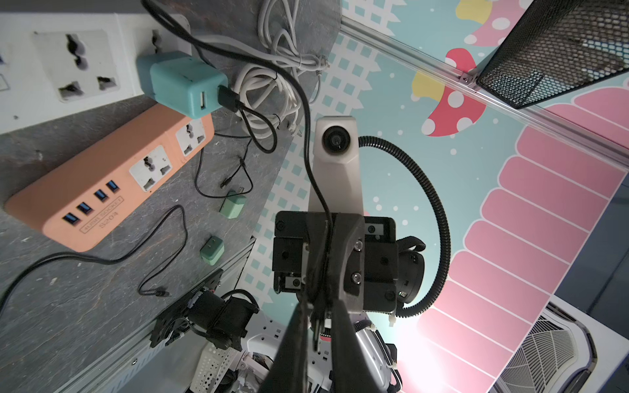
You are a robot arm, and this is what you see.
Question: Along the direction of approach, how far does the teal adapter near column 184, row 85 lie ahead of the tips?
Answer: 10.0 cm

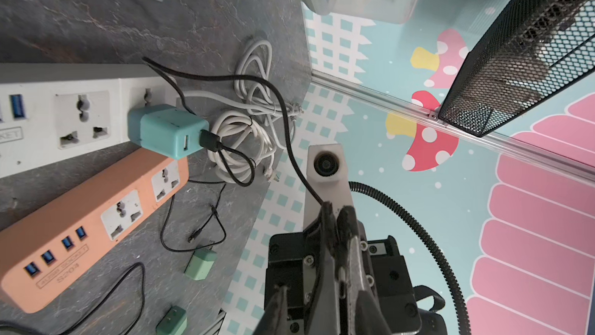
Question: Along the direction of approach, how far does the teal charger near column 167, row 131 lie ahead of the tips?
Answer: 12.0 cm

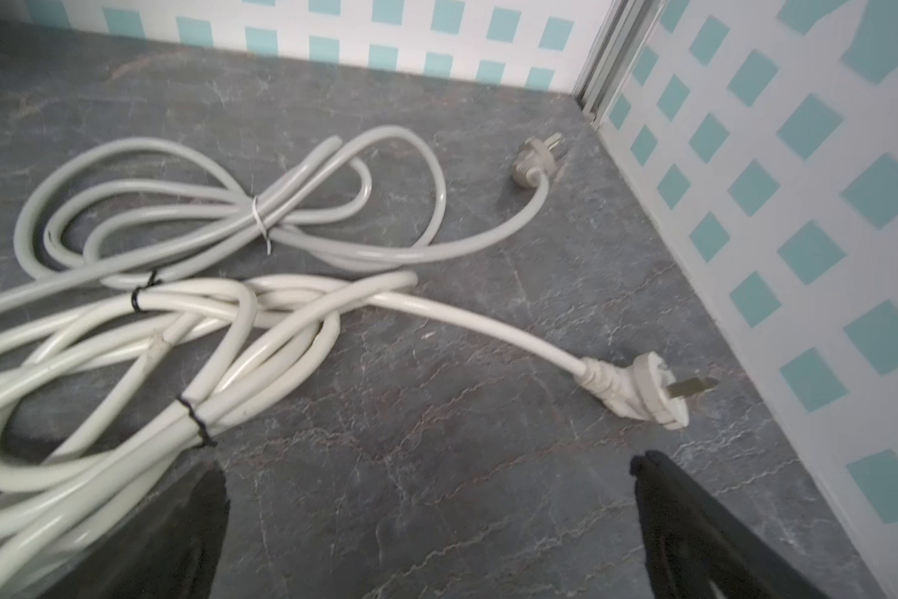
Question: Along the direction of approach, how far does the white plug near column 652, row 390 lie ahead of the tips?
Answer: 9.2 cm

